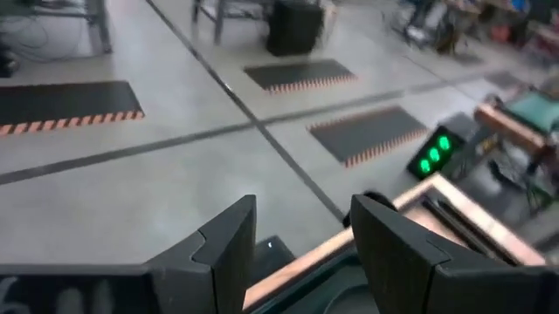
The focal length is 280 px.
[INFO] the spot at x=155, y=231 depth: 54 in
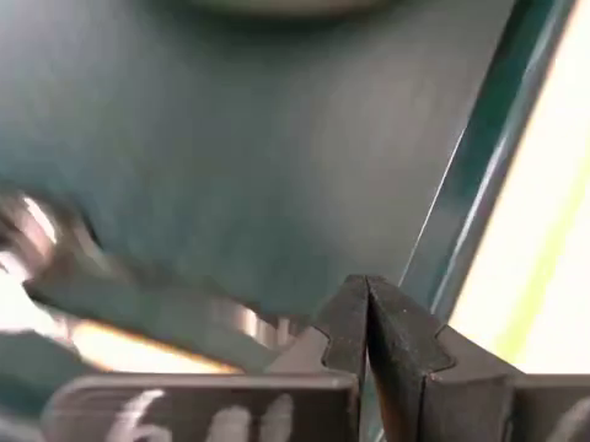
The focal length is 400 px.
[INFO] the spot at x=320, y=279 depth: 7 in
